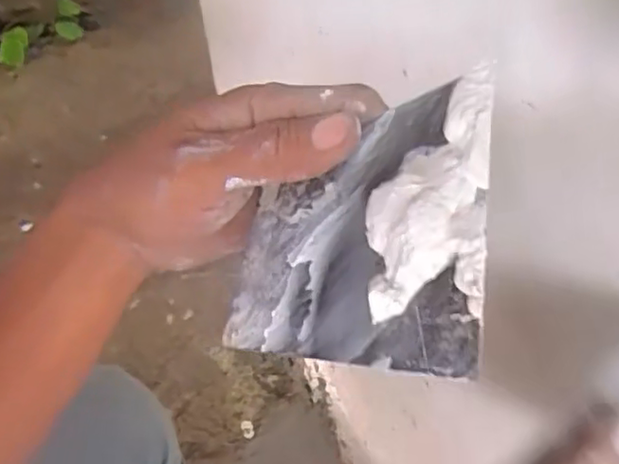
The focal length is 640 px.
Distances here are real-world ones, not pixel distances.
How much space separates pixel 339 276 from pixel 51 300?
0.144m

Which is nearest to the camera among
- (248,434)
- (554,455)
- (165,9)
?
(554,455)

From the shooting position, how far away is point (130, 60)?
1081 mm

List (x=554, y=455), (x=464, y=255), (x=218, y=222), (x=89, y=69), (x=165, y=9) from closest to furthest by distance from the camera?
1. (x=464, y=255)
2. (x=554, y=455)
3. (x=218, y=222)
4. (x=89, y=69)
5. (x=165, y=9)

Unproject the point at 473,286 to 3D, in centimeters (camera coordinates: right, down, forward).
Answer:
(4.3, 1.4, 16.8)

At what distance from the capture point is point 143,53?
1.098 m

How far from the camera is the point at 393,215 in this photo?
0.183m

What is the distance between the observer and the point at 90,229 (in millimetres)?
268

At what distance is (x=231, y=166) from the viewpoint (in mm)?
227

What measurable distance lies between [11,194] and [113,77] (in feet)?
0.985

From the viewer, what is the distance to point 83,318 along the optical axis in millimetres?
280

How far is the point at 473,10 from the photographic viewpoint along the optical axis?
10.02 inches

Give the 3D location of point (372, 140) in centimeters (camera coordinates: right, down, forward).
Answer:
(2.2, -3.2, 22.3)

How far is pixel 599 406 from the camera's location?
9.05 inches

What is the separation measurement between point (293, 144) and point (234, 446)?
411 mm

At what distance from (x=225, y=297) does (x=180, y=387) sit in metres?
0.120

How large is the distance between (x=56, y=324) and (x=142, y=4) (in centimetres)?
117.6

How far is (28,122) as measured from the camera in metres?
0.983

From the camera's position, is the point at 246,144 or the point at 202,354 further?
the point at 202,354

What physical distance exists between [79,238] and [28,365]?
65 millimetres

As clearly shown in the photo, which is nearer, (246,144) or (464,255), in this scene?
(464,255)

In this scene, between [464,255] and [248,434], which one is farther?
[248,434]

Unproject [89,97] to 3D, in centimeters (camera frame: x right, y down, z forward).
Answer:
(-35.2, -21.6, 102.1)
